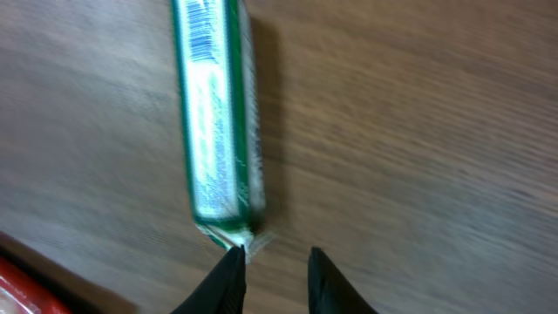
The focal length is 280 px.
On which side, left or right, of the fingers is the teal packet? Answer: Left.
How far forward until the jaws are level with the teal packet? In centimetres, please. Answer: 3.9cm.
